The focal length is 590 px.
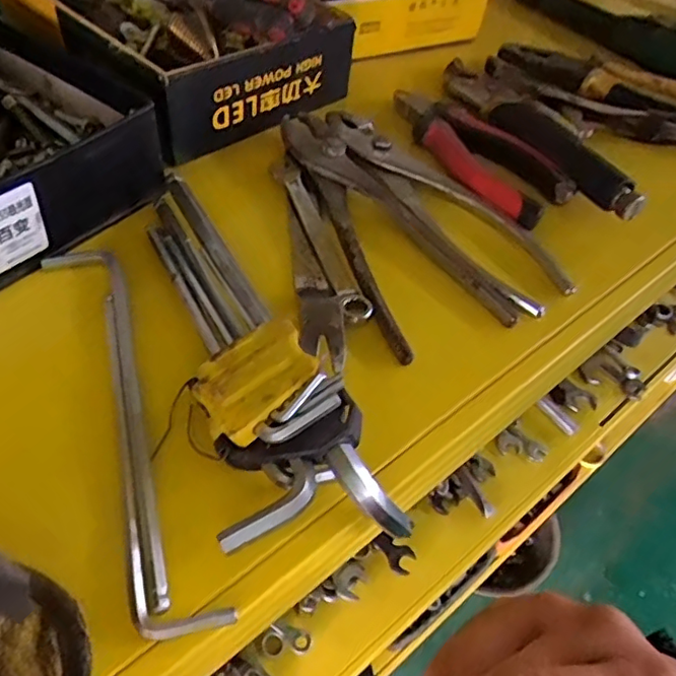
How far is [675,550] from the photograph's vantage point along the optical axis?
1.689 metres

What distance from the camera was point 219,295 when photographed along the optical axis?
26.9 centimetres

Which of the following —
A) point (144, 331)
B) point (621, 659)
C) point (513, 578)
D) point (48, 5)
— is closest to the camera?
point (621, 659)

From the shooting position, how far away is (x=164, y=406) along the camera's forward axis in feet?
0.792

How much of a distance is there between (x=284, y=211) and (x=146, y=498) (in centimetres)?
18.1

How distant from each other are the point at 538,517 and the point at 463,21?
1.185 m

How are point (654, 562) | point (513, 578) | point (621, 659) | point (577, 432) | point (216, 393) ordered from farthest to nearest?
point (654, 562) → point (513, 578) → point (577, 432) → point (216, 393) → point (621, 659)

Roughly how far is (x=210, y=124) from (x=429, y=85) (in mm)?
184

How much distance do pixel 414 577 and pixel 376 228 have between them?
536 mm

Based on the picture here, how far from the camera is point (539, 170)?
365 millimetres

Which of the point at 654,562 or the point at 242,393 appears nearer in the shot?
the point at 242,393

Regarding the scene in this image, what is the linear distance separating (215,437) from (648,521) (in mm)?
1834

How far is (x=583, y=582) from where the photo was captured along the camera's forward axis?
65.68 inches

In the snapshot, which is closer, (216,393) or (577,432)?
(216,393)

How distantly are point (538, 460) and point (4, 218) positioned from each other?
2.529ft

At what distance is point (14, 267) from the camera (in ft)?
0.934

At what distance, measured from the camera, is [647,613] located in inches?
63.72

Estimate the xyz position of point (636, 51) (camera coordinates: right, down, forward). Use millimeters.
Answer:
(263, -253, 518)

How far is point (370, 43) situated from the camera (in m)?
0.459

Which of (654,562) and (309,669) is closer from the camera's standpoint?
(309,669)

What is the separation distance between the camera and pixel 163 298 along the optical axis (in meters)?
0.274

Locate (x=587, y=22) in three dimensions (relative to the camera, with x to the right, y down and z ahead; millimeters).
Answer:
(216, -273, 509)

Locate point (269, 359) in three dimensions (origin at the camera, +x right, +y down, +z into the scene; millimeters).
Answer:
(-27, 9, 232)
